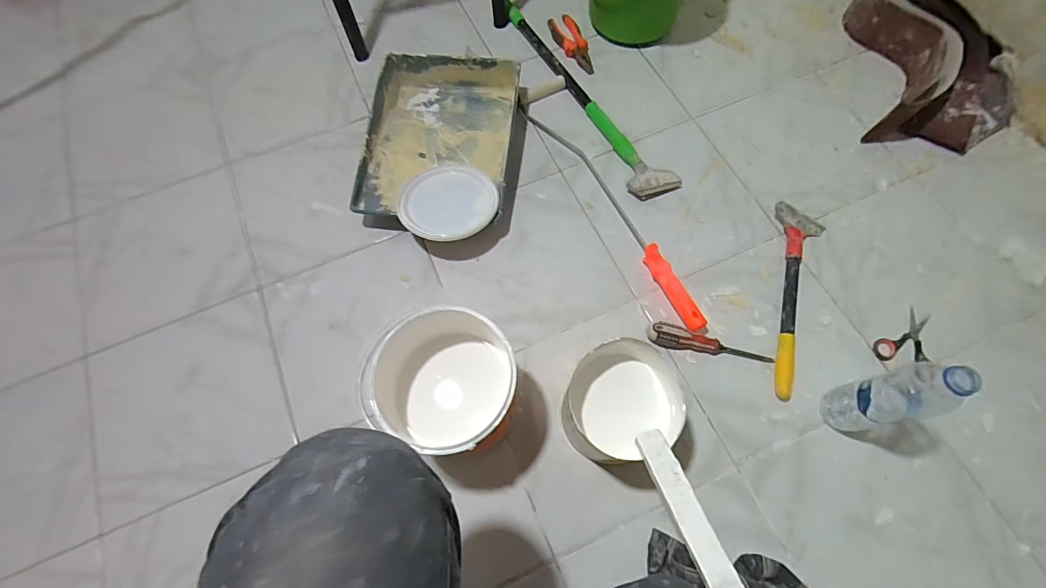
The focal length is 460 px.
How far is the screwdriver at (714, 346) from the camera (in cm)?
72.7
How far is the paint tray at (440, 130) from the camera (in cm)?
88.9
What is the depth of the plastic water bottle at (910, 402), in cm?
59.1
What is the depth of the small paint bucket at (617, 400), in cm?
64.4
